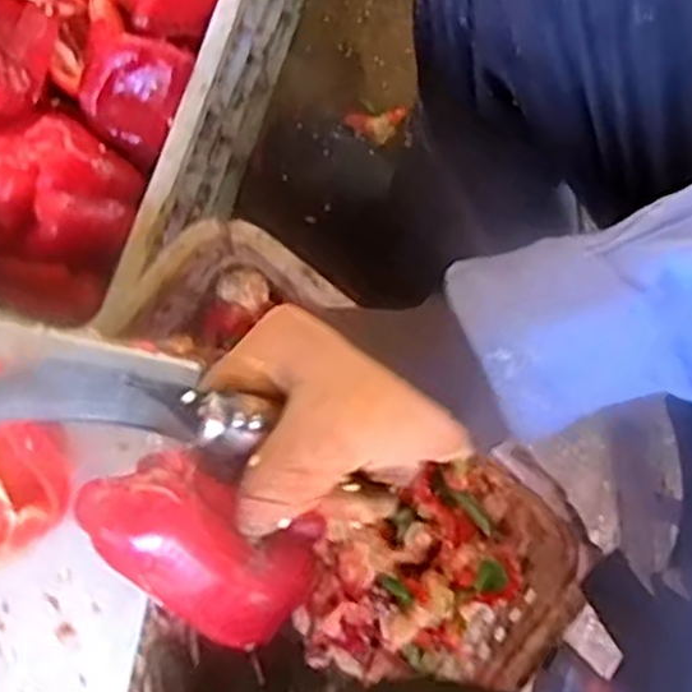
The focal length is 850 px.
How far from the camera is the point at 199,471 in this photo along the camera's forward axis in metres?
0.359

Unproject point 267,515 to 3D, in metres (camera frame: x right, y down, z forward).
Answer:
(-0.032, 0.065, 0.359)

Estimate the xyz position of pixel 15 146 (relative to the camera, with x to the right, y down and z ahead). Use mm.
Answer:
(-209, -127, 521)

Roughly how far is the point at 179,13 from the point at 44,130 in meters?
0.134

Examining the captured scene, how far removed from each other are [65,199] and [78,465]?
0.183 meters

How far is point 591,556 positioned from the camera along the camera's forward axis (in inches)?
22.30

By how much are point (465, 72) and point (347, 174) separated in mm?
342

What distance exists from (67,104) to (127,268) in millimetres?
127

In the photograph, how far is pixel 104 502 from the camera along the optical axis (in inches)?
13.57

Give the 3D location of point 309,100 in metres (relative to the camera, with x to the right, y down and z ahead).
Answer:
(-0.037, -0.247, 0.825)

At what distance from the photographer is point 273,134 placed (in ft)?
2.675

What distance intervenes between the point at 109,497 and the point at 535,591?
36.0 centimetres

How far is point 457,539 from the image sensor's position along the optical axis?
638mm

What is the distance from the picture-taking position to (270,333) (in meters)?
0.369

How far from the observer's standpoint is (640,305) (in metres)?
0.342

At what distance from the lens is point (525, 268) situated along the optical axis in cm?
36.2

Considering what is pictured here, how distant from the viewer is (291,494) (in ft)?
1.146
